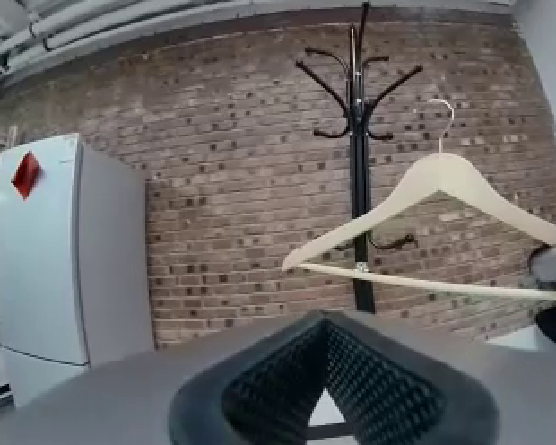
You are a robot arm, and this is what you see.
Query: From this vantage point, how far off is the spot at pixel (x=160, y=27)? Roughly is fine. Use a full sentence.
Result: The distance from the camera to the spot at pixel (x=160, y=27) is 1.6 m.
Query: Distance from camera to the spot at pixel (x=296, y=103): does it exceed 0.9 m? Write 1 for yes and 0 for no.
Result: 1
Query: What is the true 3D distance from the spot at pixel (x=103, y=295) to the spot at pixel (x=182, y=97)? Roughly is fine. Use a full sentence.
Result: The 3D distance between the spot at pixel (x=103, y=295) and the spot at pixel (x=182, y=97) comes to 1.2 m.
